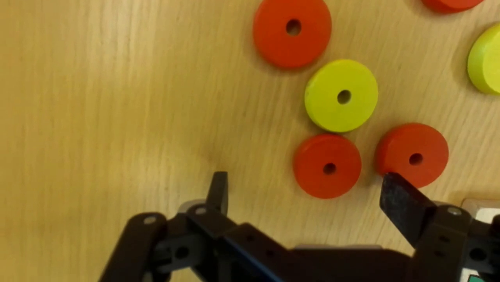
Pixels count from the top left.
Operator: how wide is the yellow disc at (341, 98), more than 4.8 cm?
Robot: no
Operator: How wide does the red-orange disc at (327, 161) measure?
Robot: ~3.7 cm
Operator: Checking: how far is the red-orange disc at (327, 161) from my camera right now?
Robot: ~15.4 cm
